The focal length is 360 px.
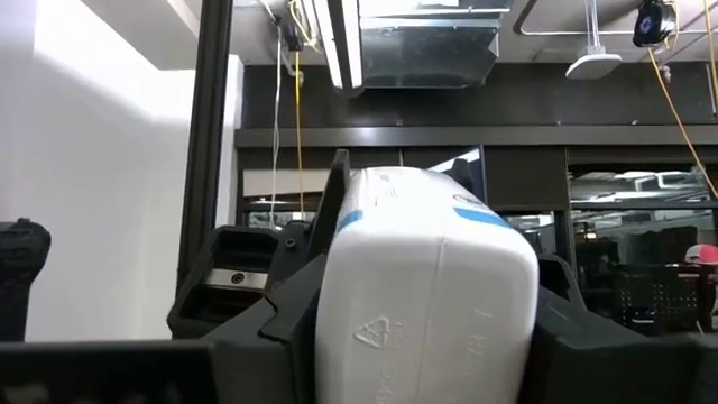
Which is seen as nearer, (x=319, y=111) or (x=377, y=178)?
(x=377, y=178)

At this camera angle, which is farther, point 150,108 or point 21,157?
point 150,108

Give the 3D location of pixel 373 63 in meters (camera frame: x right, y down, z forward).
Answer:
(0.044, -1.069, 2.809)

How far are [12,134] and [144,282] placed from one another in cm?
120.7

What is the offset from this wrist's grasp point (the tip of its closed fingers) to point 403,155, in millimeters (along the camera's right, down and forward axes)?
(312, -431, 3153)

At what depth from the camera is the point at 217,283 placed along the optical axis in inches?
5.90

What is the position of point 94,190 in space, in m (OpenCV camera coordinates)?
(-1.811, -0.074, 2.386)

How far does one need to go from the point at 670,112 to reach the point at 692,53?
519 mm

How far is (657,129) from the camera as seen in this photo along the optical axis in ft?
10.452

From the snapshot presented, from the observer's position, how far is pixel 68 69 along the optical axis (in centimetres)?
230.3

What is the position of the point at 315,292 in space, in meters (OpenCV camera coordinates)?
(-0.011, 0.019, 0.077)

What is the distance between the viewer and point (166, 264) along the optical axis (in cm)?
276.0

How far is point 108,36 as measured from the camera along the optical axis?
256.5 centimetres

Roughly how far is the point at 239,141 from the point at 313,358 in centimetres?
355.8

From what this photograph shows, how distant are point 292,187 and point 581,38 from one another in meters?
2.743

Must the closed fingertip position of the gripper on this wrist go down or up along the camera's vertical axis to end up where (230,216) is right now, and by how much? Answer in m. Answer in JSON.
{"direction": "down", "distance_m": 0.113}

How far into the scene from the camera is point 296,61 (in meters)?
3.235

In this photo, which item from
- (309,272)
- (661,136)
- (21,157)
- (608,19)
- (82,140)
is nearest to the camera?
(309,272)

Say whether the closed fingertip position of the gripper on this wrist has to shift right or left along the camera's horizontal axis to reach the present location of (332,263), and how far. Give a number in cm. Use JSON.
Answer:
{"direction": "left", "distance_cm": 1.7}

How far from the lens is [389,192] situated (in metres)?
0.084

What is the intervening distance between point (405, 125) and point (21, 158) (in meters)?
2.662

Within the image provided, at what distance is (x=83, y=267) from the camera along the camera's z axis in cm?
227.0

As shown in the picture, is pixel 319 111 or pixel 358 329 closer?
pixel 358 329

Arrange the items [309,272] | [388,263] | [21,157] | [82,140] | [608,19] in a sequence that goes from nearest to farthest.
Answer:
1. [388,263]
2. [309,272]
3. [21,157]
4. [82,140]
5. [608,19]

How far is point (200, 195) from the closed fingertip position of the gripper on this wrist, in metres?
0.447

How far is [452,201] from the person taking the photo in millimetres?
80

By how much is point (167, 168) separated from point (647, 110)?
4.160 m
